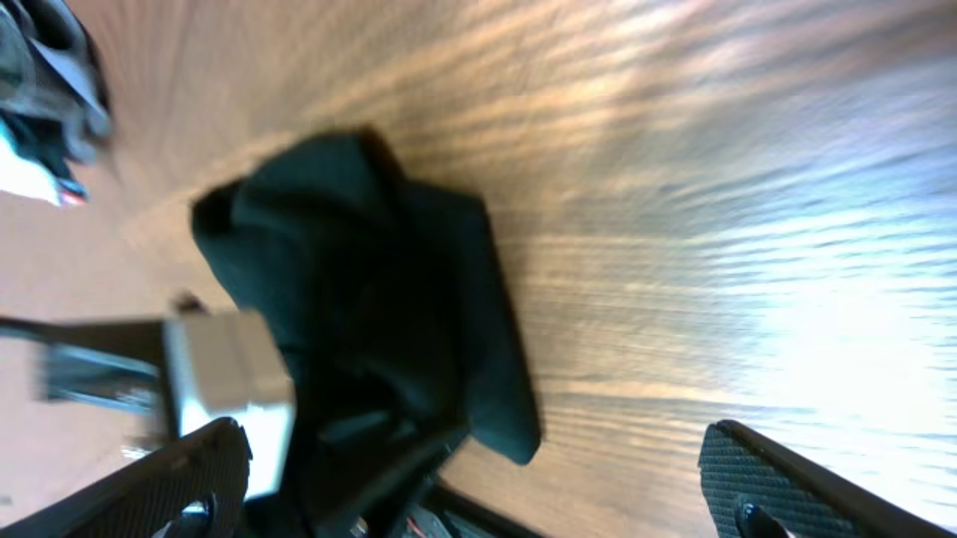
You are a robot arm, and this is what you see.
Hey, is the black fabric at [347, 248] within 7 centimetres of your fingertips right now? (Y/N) N
